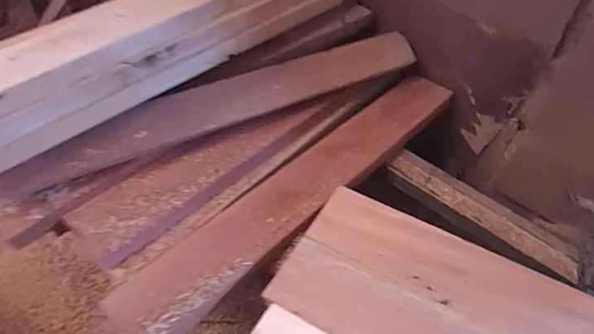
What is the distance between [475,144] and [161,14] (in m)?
0.743

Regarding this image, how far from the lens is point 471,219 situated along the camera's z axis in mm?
828

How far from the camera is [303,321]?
620 mm

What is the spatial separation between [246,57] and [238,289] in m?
0.465

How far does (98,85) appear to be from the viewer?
2.265ft

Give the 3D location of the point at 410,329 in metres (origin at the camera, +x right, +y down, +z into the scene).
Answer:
(0.149, 0.212, 0.591)

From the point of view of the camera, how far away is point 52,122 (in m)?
0.662

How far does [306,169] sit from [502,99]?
46.6cm

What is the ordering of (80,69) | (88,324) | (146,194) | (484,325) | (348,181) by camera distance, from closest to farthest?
(484,325) → (80,69) → (146,194) → (348,181) → (88,324)

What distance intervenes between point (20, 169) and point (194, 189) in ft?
0.778

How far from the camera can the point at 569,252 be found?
77.7 centimetres

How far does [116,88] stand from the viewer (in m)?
0.711

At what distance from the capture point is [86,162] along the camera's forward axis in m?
0.713

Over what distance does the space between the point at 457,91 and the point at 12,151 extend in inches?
32.92

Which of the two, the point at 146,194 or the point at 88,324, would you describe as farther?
the point at 88,324

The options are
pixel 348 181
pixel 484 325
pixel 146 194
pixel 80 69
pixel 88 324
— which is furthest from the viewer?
pixel 88 324

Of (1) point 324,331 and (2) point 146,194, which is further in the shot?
(2) point 146,194

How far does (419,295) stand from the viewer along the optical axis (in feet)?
2.038

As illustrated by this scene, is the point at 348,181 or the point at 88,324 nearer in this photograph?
the point at 348,181

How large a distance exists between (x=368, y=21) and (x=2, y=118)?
712 mm

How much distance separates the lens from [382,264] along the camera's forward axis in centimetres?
65.8

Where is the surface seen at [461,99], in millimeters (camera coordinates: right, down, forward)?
(372, -152, 1012)

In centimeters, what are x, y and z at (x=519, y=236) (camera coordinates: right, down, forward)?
(40.5, 12.6, 80.6)
